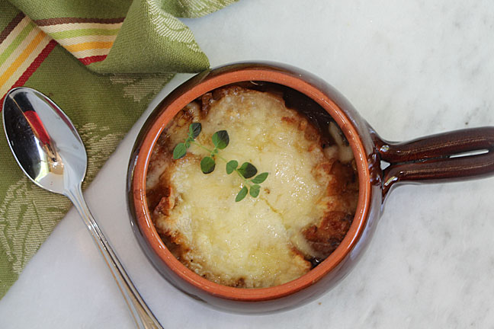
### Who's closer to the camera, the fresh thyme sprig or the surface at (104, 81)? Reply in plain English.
Between the fresh thyme sprig and the surface at (104, 81), the one more in the foreground is the fresh thyme sprig.

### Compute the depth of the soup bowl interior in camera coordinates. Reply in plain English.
The distance between the camera and the soup bowl interior comes out to 35.2 cm.

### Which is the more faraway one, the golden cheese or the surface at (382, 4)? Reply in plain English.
Ranking the golden cheese and the surface at (382, 4) by depth, the farther comes out as the surface at (382, 4).

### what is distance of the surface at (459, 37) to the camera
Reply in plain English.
The surface at (459, 37) is at a depth of 42.9 cm.

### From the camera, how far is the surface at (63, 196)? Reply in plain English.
From where the picture was taken, the surface at (63, 196) is about 42.0 cm away.

